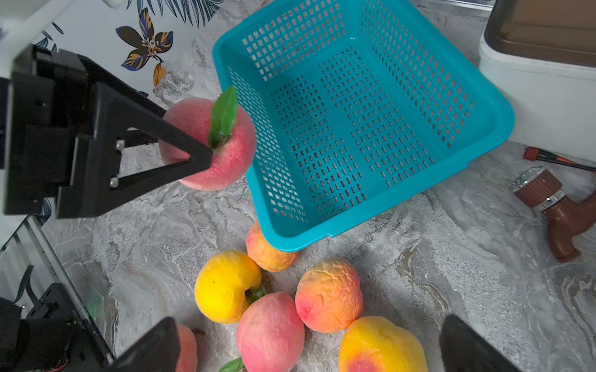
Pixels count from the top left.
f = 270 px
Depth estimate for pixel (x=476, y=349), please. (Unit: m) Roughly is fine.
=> 0.08 m.
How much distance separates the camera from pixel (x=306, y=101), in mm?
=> 449 mm.
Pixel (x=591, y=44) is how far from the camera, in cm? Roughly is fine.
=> 18 cm.
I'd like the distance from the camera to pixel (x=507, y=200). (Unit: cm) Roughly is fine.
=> 30 cm.
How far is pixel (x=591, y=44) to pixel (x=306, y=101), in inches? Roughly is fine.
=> 13 in.
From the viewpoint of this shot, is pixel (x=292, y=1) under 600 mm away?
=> Yes.
